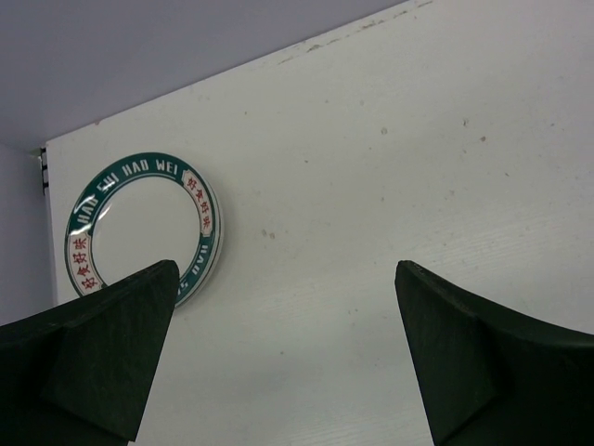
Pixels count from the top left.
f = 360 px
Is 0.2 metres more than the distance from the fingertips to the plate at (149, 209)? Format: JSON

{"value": false}

